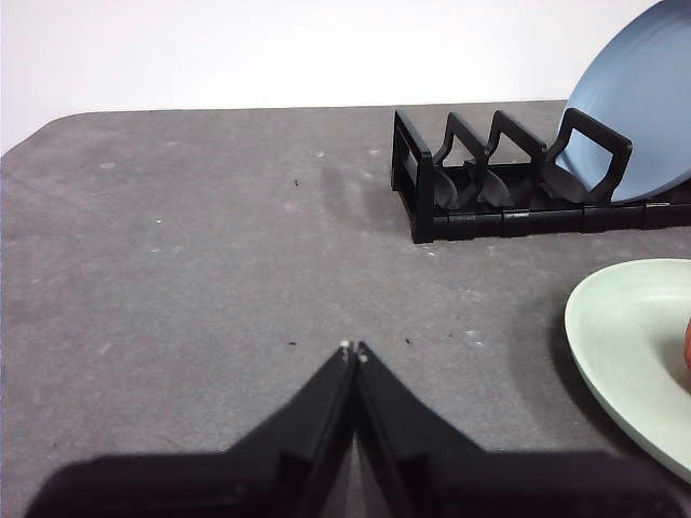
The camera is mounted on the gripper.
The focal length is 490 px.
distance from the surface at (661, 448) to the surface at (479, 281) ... 17 cm
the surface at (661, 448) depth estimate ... 21 cm
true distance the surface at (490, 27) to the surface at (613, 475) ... 78 cm
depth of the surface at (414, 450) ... 8 cm
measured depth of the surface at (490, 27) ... 72 cm
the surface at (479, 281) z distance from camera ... 36 cm
